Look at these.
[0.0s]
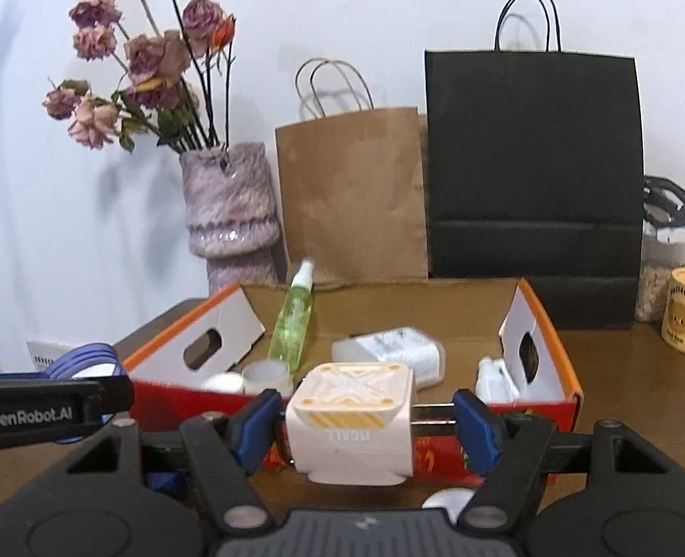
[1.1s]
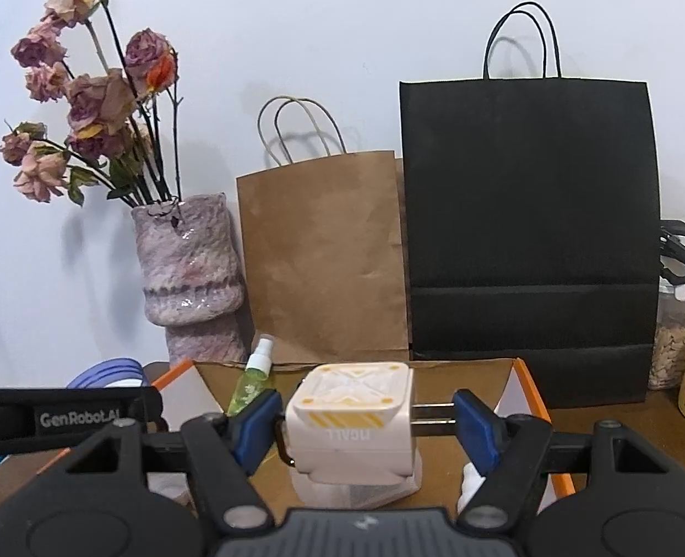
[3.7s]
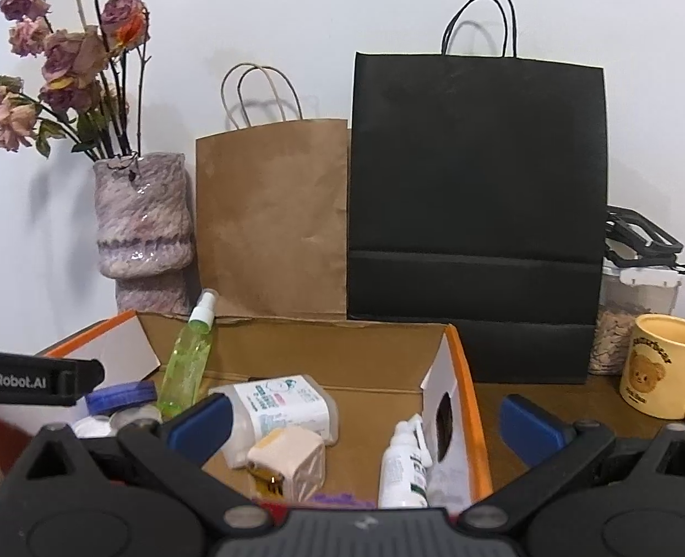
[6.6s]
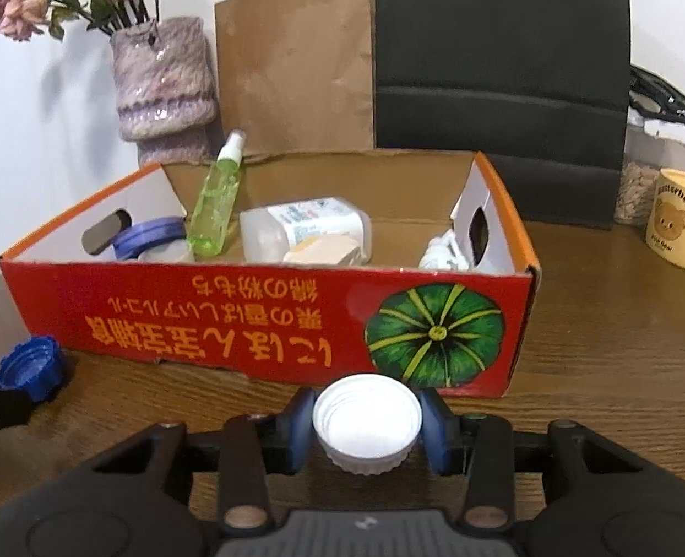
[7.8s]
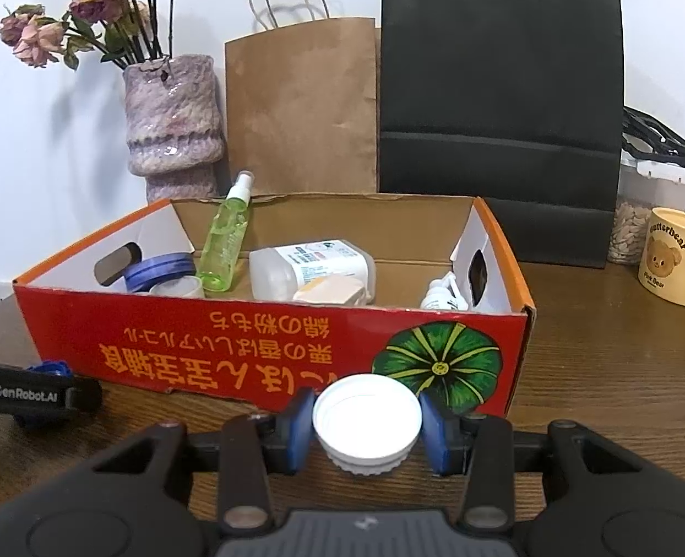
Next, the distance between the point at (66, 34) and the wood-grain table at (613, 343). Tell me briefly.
Around 68.3 cm.
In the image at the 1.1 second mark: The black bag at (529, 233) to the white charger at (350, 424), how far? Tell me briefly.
Straight line: 29.7 cm.
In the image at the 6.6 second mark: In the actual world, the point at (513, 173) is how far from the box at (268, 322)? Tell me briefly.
Roughly 30.1 cm in a straight line.
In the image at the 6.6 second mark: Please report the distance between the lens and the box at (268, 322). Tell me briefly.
Depth: 18.2 cm.
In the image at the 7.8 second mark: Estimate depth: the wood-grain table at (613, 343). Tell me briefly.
Approximately 25.2 cm.
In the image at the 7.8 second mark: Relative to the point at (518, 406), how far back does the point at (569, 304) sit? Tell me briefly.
Around 10.5 cm deeper.
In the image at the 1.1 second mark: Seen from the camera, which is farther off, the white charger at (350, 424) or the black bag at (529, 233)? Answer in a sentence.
The black bag lies farther out.
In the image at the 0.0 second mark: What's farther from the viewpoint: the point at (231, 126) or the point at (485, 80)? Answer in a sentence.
The point at (231, 126) lies farther out.
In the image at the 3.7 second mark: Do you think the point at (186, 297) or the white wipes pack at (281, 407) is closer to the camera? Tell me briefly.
Looks like the white wipes pack at (281, 407).
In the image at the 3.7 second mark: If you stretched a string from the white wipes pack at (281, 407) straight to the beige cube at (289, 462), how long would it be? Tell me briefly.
5.7 cm
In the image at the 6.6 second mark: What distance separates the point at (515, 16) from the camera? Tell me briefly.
About 30.0 cm.
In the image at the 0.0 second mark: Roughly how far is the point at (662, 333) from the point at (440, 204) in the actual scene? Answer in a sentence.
That's roughly 31.2 cm.
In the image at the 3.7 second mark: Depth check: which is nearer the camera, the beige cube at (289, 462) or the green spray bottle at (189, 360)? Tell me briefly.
Looks like the beige cube.
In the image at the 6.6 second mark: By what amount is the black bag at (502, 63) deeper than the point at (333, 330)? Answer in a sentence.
My estimate is 14.9 cm.
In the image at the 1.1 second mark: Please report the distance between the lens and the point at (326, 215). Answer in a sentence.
I'd say 44.9 cm.
